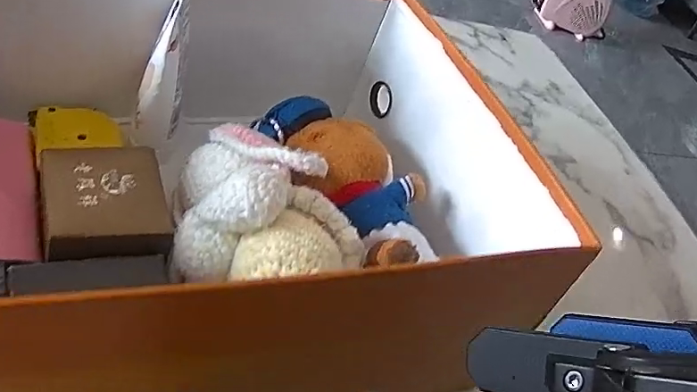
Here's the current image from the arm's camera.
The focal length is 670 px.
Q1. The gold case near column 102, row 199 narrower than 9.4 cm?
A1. Yes.

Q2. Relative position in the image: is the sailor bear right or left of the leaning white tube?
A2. Right.

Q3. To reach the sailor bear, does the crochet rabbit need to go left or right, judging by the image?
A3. Right.

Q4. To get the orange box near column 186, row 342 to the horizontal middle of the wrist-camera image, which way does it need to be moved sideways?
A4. Right.

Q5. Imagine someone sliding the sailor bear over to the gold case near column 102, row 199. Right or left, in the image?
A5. Left.

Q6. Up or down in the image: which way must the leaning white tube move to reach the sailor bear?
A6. Down.

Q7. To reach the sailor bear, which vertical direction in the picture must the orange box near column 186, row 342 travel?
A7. Up.

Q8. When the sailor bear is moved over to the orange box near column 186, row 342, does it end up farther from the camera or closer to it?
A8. Closer.

